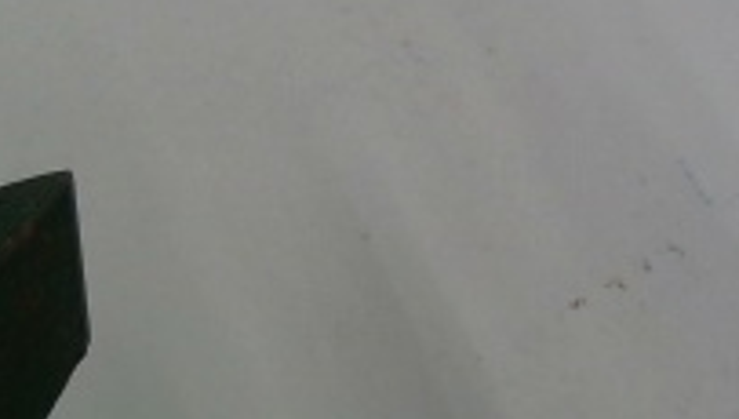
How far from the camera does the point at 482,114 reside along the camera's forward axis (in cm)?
22.2

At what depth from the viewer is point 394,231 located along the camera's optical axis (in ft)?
0.701

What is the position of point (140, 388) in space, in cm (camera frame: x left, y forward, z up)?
(5.9, 20.4, -4.5)

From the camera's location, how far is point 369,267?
21.1 cm

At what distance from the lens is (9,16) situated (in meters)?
0.233

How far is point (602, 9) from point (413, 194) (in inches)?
3.13

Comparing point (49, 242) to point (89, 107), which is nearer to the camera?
point (49, 242)

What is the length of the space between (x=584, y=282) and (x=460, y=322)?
0.034 metres

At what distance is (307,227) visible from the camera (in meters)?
0.214

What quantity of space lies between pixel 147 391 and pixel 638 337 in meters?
0.126

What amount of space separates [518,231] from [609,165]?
0.103ft

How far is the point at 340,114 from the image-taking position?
22.3 cm

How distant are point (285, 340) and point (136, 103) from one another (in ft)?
0.266

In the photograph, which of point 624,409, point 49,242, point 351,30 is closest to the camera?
point 49,242

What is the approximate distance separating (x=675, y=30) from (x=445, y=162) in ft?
0.256

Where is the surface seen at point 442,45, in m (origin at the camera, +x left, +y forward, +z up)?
(-0.021, 0.228, 0.048)

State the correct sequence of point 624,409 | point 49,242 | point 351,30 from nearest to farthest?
point 49,242 < point 624,409 < point 351,30

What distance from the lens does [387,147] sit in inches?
8.67

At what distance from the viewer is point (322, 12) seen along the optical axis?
0.232 m

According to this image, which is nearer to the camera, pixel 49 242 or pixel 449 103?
pixel 49 242

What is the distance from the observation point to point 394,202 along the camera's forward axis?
216 millimetres

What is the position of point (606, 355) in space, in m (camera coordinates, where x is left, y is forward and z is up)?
(-0.059, 0.204, -0.036)

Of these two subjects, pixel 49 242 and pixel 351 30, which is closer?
pixel 49 242
